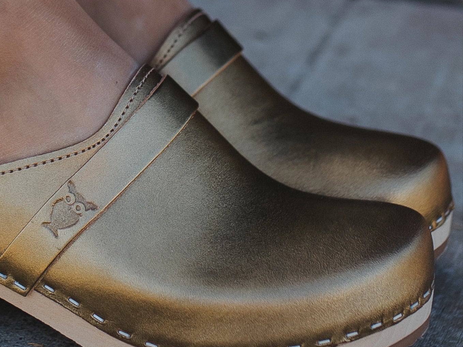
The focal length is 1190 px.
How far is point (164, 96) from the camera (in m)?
0.434
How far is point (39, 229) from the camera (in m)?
0.424
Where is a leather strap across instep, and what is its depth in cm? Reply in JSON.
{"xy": [93, 187], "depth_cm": 42.2}
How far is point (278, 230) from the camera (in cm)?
43.1
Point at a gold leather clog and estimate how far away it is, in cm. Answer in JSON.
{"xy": [302, 132], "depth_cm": 50.5}
